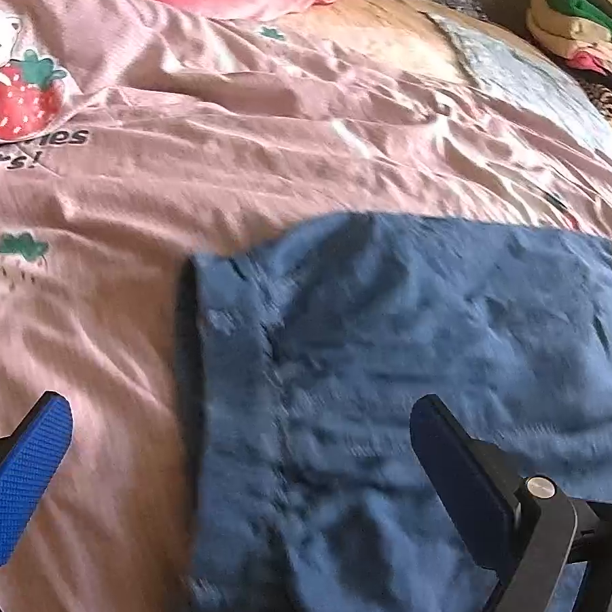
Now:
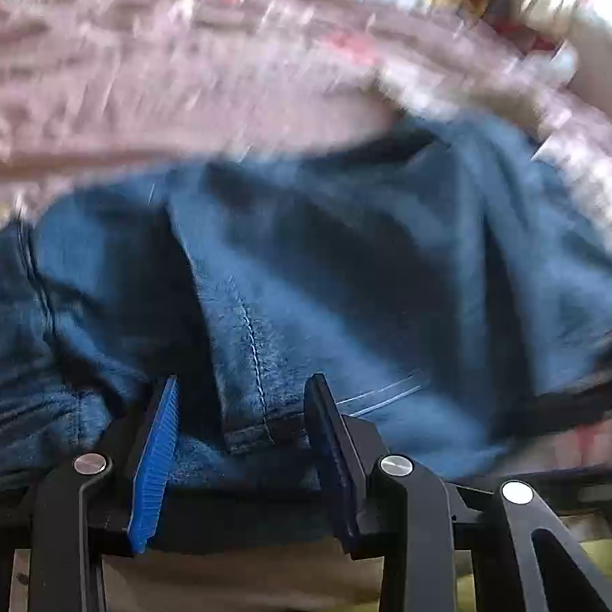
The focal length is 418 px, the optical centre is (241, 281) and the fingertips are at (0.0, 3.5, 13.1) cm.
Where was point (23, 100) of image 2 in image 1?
[265, 210]
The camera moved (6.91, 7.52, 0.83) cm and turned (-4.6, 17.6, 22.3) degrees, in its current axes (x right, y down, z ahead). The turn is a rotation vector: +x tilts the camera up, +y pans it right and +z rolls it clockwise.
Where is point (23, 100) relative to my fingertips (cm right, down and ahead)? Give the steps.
Match in image 1: (265, 210)
Lens distortion: too large to triangulate
Depth ≈ 25.4 cm
Right of the camera ≈ -15.9 cm
Down from the camera ≈ -13.3 cm
From the fingertips = (right, down, depth) - fingertips = (-15.9, -13.3, 25.4) - (0.0, 3.5, 13.1) = (-15.9, -16.8, 12.3) cm
If I closed now, would that point be between the fingertips? no
